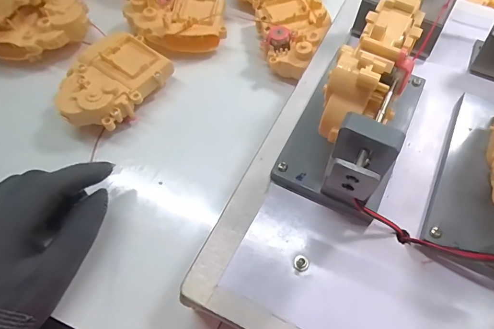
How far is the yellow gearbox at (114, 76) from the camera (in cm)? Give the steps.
Edges: (68, 121), (146, 44)
Physical size: about 9.9 cm
Apparent size = sqrt((146 - 68)^2 + (121 - 44)^2) = 110 px
Focal length: about 360 px
Depth = focal length * physical size / apparent size = 360 * 9.9 / 110 = 32.4 cm
